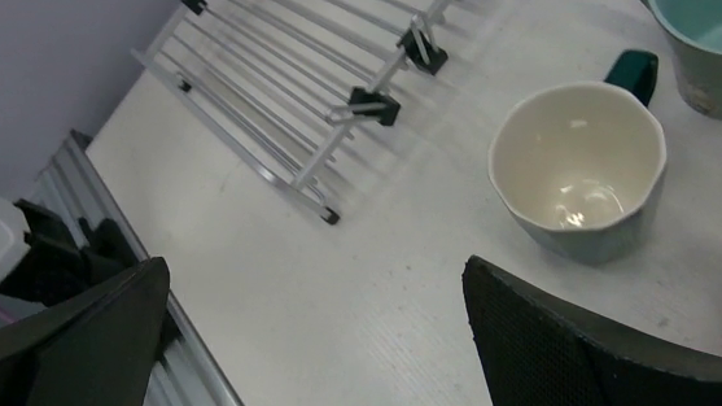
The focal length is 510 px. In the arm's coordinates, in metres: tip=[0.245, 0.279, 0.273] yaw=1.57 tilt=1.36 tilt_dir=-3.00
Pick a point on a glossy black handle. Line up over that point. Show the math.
Glossy black handle: pixel (634, 71)
Going straight down, the gripper lands at: (518, 358)
Gap right in the picture ~ 0.104 m
Gap up in the picture ~ 0.129 m
Picture right, in the arm's axes = (cos(yaw), sin(yaw)) = (cos(1.57), sin(1.57)) = (0.001, 1.000)
Picture up, in the arm's axes = (-sin(yaw), cos(yaw)) = (-1.000, 0.001)
Move = gap right * picture right + gap up * picture up = 0.104 * (0.001, 1.000) + 0.129 * (-1.000, 0.001) = (-0.129, 0.104) m
Goal = tip + move = (0.245, 0.279) + (-0.129, 0.104) = (0.116, 0.383) m
Length of the move = sqrt((-0.129)**2 + 0.104**2) = 0.166 m
Lined up to begin with (within 0.02 m)? 0.166 >= 0.02, so no
